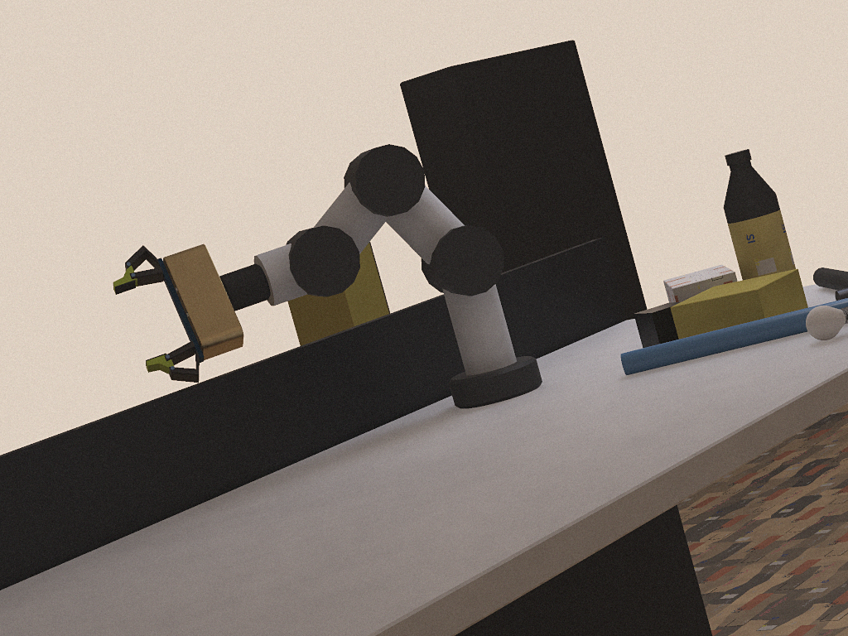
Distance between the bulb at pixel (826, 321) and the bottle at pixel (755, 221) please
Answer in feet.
Measured in 3D, the distance from the bulb at pixel (826, 321) to the bottle at pixel (755, 221) is 1.1ft.

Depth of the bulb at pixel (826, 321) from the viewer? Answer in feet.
The range from the camera to the bulb at pixel (826, 321) is 6.3ft.

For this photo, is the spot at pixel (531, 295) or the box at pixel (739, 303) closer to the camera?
Between the spot at pixel (531, 295) and the box at pixel (739, 303), the one that comes first in depth is the box at pixel (739, 303).

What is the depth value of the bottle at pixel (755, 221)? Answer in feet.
From where the picture was taken, the bottle at pixel (755, 221) is about 7.4ft away.

